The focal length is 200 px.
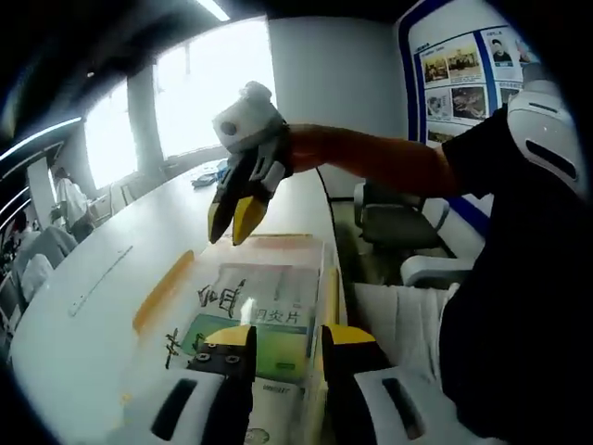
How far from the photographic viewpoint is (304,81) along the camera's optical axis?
168.3 cm

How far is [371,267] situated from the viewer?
4.375 feet

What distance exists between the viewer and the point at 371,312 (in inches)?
13.32

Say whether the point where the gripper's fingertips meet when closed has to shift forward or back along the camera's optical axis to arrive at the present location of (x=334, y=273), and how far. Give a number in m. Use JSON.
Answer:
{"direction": "forward", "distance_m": 0.057}

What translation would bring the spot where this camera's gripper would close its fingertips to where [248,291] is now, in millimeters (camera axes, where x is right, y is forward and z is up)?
(-37, 42, 0)

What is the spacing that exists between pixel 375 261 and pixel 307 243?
51.77 inches

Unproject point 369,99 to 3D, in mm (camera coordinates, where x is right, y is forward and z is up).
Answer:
(855, 1700, 1529)

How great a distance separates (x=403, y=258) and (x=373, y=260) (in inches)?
9.39

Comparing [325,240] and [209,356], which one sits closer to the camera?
[209,356]

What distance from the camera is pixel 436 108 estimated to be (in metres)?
1.078

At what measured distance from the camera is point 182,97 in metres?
1.826

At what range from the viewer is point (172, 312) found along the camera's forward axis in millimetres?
141

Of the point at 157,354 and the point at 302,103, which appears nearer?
the point at 157,354

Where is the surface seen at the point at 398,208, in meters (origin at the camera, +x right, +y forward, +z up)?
(0.748, 1.239, 0.191)

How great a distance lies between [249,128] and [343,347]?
0.228m

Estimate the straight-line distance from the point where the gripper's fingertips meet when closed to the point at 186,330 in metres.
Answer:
0.087

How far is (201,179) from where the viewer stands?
36.65 inches

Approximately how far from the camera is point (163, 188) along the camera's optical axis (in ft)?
3.506

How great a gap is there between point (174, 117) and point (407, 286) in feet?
9.954

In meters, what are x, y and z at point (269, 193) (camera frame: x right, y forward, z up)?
(-0.026, 0.201, 0.044)

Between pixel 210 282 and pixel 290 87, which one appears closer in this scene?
pixel 210 282

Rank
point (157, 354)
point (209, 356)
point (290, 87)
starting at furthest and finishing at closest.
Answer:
point (290, 87), point (157, 354), point (209, 356)

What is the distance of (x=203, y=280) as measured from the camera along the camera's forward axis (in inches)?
7.02

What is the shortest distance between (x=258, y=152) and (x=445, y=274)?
484mm

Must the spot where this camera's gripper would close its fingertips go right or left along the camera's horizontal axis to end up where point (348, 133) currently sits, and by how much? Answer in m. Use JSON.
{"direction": "right", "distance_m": 0.084}

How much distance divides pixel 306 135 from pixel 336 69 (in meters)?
2.224

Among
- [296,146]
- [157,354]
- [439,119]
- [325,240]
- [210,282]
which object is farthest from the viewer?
[439,119]
